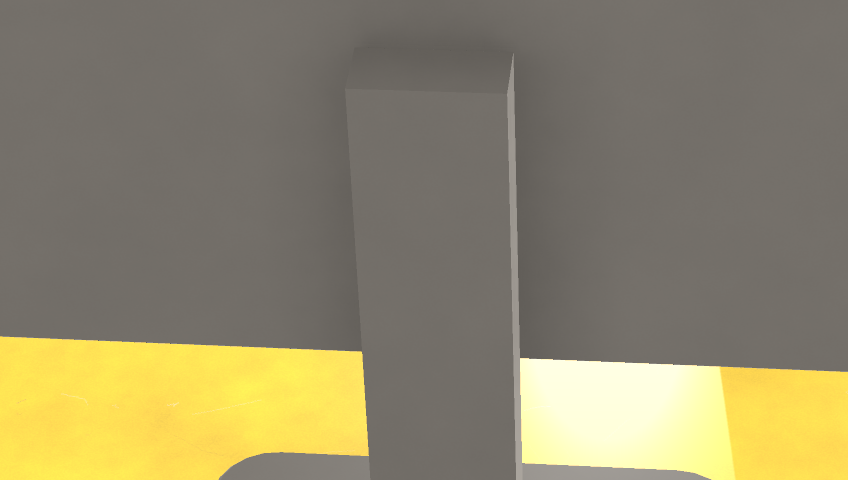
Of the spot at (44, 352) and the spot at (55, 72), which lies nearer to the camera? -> The spot at (55, 72).
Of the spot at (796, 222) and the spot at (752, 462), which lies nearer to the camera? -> The spot at (796, 222).
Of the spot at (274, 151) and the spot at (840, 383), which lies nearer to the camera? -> The spot at (274, 151).
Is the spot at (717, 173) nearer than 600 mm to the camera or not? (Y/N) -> N.
